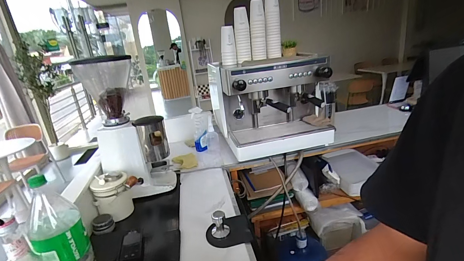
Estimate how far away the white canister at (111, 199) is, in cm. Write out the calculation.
Endpoints: (106, 172), (118, 221)
True size: about 18.7 cm
Apparent size = sqrt((118 - 106)^2 + (221 - 172)^2) = 50 px
Focal length: about 260 px
Distance from the camera = focal length * true size / apparent size = 260 * 18.7 / 50 = 97.2 cm
